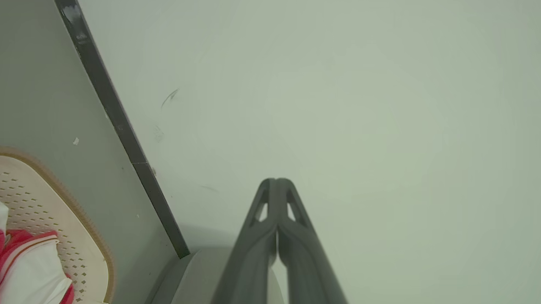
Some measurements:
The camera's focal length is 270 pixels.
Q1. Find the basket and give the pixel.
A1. (89, 232)

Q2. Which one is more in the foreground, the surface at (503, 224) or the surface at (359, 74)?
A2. The surface at (359, 74)

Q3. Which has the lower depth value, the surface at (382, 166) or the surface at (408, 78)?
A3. The surface at (408, 78)

